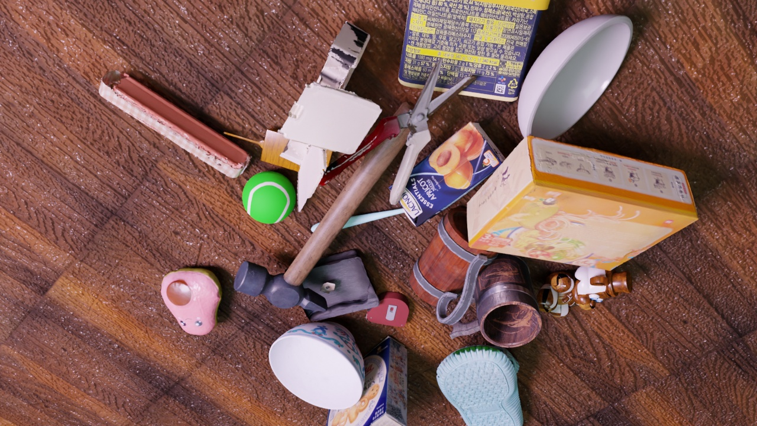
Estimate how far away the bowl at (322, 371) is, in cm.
78.9
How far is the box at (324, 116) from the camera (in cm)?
55.4
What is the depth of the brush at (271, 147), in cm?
66.5
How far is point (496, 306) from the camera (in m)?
0.667
